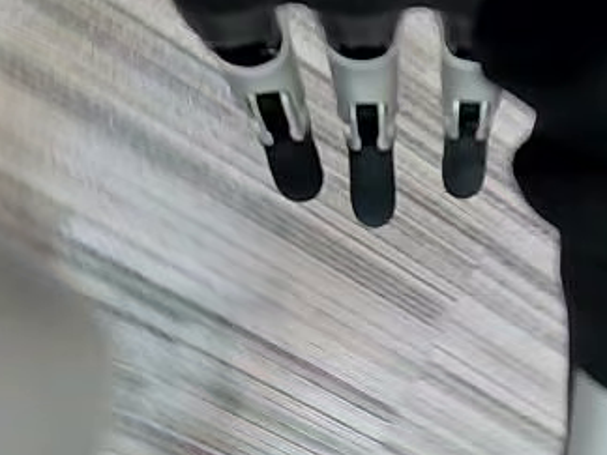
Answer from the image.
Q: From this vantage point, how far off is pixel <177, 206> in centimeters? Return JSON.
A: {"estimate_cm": 55.3}
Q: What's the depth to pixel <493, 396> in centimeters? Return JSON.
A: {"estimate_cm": 55.3}
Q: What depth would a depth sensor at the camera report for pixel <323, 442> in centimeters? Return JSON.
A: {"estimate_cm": 52.7}
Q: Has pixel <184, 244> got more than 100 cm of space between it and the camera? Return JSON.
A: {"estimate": false}
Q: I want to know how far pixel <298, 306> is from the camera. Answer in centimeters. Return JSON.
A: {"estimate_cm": 54.9}
